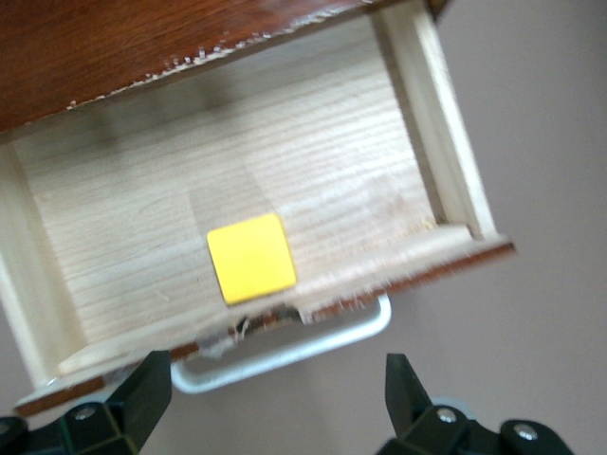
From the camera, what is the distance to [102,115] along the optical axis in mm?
283

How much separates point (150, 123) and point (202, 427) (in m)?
0.321

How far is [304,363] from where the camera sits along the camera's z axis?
1.318ft

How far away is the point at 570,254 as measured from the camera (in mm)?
407

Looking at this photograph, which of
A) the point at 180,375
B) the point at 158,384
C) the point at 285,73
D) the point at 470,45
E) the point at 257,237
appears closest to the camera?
the point at 158,384

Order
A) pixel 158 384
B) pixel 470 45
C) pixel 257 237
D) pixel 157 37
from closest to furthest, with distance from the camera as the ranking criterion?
pixel 158 384 < pixel 157 37 < pixel 257 237 < pixel 470 45

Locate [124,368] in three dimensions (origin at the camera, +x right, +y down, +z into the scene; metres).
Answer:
(-0.114, 0.088, 0.230)

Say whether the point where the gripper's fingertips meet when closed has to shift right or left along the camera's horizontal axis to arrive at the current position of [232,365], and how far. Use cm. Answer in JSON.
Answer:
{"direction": "left", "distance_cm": 4.3}

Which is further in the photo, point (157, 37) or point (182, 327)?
point (182, 327)

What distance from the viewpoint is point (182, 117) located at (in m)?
0.285

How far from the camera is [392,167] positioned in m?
0.289

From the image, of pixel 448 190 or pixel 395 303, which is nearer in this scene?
pixel 448 190

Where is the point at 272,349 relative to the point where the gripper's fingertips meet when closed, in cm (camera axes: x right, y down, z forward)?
(-1.4, 3.1, 11.2)

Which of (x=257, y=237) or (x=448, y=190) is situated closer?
(x=257, y=237)

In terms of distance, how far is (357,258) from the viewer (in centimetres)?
27.8

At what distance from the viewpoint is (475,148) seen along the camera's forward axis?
0.401 meters

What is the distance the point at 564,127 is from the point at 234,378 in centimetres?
42.9

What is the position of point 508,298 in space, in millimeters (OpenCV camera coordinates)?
(226, 77, 406)

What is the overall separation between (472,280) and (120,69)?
0.381 meters

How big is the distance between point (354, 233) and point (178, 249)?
5.45 inches

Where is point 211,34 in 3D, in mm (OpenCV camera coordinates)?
(-51, -105, 197)

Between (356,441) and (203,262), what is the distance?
10.74 inches

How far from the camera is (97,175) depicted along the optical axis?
0.285m

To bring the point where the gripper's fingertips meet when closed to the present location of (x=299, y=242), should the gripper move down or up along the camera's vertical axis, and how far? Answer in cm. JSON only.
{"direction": "up", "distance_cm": 4.9}

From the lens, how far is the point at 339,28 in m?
0.284

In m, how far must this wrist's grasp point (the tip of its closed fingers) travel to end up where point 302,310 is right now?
0.064

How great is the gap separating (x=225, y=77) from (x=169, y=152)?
73mm
